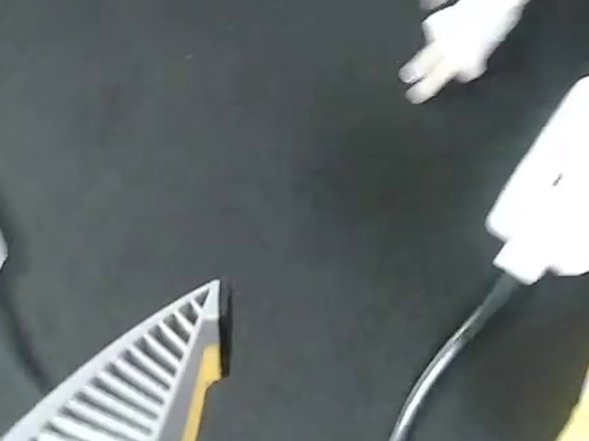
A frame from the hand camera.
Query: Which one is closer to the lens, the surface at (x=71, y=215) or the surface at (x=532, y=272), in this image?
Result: the surface at (x=532, y=272)
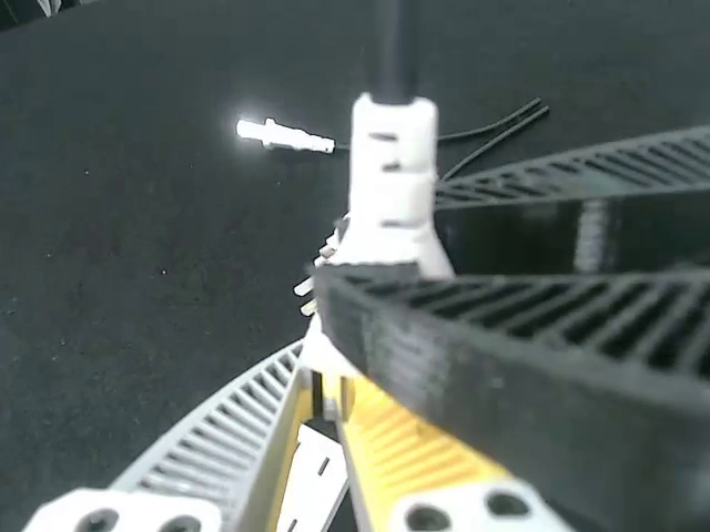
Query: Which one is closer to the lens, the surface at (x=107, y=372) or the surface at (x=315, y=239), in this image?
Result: the surface at (x=107, y=372)
